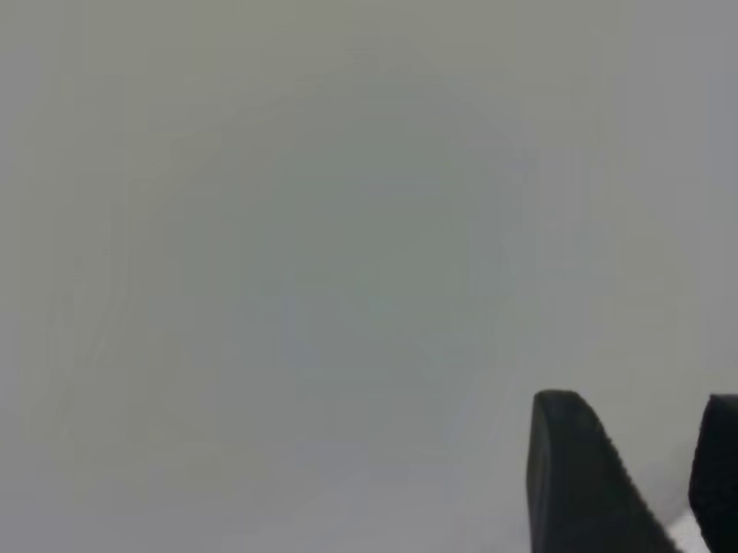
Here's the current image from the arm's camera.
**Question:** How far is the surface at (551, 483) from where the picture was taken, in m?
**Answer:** 0.09

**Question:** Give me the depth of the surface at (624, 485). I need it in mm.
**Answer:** 92

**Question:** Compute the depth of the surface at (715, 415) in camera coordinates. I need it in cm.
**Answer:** 12

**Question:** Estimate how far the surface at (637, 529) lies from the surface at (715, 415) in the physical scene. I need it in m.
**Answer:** 0.05

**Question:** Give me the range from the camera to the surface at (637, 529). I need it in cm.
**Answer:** 8

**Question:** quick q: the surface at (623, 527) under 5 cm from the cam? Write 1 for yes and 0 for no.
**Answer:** 0

